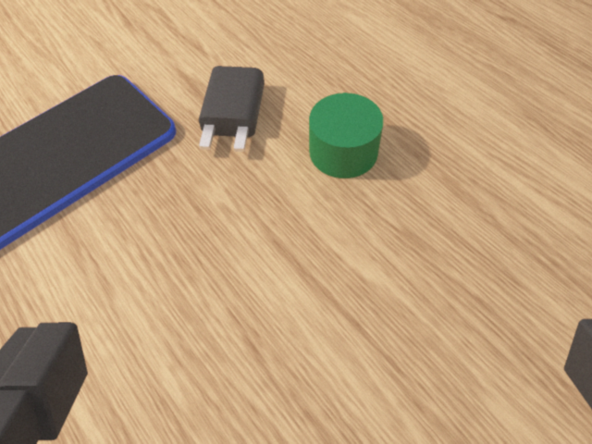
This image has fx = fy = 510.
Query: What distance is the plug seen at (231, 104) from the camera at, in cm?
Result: about 32.5 cm
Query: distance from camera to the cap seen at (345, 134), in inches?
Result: about 11.6 in
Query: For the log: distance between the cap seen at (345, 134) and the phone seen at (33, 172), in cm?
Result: about 19.3 cm
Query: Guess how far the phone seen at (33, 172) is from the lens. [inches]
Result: about 12.3 in
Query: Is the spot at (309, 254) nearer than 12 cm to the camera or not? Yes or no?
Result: no
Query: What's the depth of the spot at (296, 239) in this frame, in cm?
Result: about 29.2 cm
